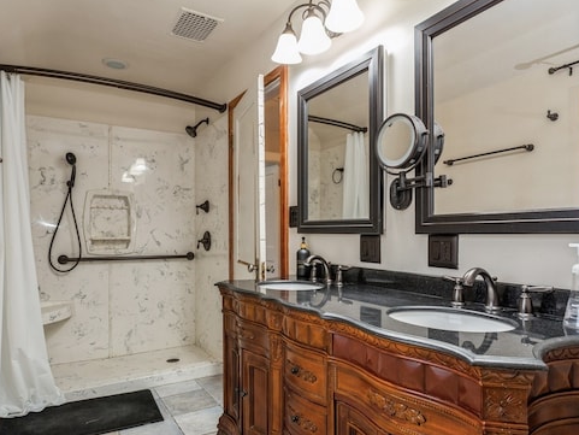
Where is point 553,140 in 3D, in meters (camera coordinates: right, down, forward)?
(0.77, -0.22, 1.15)

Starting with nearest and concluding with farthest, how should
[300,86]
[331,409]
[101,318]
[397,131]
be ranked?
1. [331,409]
2. [397,131]
3. [300,86]
4. [101,318]

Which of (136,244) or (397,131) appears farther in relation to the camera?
(136,244)

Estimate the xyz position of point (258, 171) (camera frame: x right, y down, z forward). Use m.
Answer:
(-0.18, -0.26, 2.18)

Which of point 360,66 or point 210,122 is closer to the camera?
point 360,66

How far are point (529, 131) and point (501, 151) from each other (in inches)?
4.0

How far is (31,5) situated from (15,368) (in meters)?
2.23

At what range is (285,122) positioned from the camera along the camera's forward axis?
233cm

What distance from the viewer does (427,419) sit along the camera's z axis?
909 mm

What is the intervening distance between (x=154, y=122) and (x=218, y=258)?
1.49m

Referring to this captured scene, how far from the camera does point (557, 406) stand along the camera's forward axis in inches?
34.1

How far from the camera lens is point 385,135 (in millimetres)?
1606

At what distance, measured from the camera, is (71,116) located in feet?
10.9

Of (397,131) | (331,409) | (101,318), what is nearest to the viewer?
(331,409)

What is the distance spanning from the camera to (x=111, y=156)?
137 inches

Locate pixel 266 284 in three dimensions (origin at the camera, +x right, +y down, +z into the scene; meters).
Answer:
(-0.12, 0.33, 1.95)

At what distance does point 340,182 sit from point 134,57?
81.0 inches

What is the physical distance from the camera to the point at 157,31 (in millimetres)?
2598

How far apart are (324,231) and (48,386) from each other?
2.13 meters

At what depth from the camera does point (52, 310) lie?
3019 millimetres

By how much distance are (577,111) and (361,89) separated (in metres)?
0.93

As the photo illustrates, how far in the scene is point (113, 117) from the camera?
350 cm

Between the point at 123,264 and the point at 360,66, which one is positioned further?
the point at 123,264
